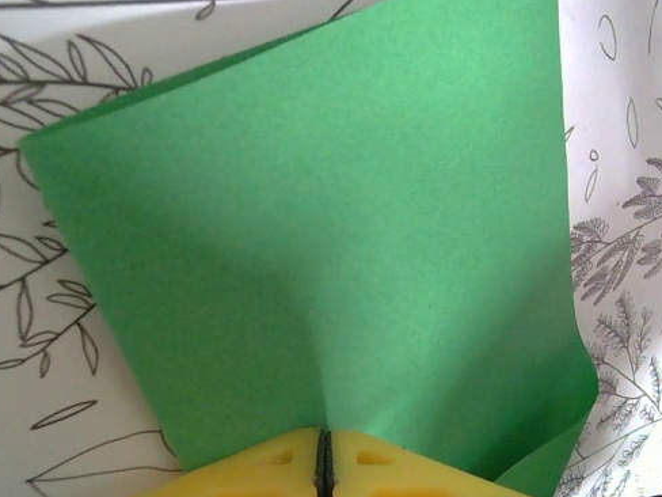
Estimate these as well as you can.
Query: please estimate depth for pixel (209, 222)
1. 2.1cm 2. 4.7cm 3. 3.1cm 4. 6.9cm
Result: 4.
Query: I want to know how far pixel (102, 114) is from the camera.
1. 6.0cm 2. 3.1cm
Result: 1.
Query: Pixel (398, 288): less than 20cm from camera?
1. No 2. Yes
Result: 2.
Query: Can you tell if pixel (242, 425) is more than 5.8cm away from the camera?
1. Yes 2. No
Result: 1.
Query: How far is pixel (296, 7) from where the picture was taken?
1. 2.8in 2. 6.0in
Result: 1.
